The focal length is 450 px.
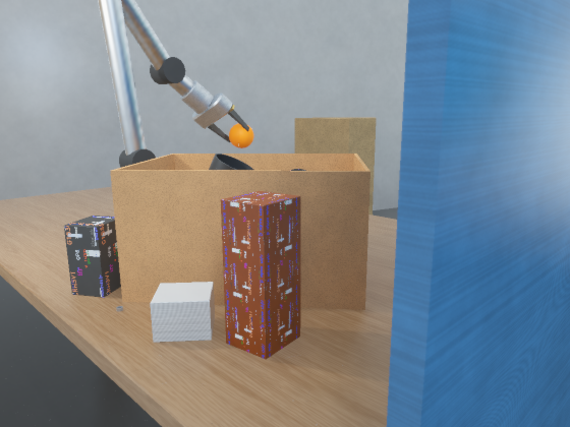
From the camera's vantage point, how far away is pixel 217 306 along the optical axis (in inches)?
28.81

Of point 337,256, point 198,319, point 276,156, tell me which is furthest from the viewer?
point 276,156

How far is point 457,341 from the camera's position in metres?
0.254

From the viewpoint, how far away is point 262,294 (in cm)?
55.6

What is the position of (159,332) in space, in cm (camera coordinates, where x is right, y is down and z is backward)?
(-17.2, 16.3, -61.4)

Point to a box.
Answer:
[93,256]

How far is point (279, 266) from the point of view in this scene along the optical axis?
570 millimetres

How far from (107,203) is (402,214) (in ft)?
4.970

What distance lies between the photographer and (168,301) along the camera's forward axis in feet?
1.993

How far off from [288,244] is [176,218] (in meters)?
0.221

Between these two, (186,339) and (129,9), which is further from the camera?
(129,9)

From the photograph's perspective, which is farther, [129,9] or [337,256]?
[129,9]

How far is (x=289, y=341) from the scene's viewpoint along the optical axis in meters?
0.611

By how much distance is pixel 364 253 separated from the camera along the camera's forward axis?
27.48 inches

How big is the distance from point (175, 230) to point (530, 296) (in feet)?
1.703

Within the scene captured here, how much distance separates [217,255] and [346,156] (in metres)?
0.386

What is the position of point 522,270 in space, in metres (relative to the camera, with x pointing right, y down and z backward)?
(0.164, 0.040, -0.317)

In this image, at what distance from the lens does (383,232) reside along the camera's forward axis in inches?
46.49
